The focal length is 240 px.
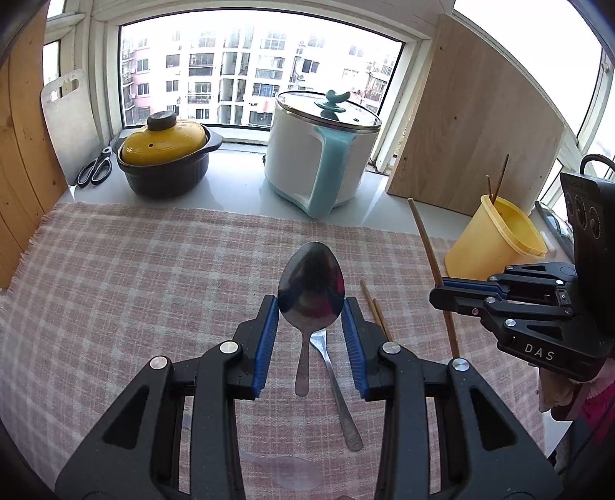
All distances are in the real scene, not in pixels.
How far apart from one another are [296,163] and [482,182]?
45.7 cm

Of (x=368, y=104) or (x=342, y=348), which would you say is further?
(x=368, y=104)

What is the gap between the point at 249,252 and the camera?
0.964 feet

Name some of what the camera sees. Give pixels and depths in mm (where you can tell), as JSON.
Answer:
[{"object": "clear plastic spoon", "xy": [284, 469]}, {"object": "yellow lid", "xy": [165, 153], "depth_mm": 269}, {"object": "metal spoon", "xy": [310, 287], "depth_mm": 108}, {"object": "checked cloth", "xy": [134, 277], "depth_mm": 229}]

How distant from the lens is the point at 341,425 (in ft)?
0.585

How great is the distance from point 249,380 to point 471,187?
590 millimetres

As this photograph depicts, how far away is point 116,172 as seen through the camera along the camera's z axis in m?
0.345

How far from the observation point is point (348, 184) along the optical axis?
354mm

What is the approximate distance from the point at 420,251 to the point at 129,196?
1.648 feet

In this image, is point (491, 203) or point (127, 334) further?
point (491, 203)

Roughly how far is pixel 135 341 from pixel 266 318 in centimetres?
19.8

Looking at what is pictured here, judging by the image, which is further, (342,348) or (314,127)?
(314,127)

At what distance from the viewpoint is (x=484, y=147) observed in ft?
1.276

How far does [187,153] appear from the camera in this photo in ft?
0.954

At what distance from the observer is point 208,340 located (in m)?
0.210

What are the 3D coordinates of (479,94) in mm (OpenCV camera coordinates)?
(347, -302, 311)

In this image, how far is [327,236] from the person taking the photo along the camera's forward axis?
1.120 ft

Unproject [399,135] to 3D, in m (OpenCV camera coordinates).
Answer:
(0.191, -0.225, 0.436)
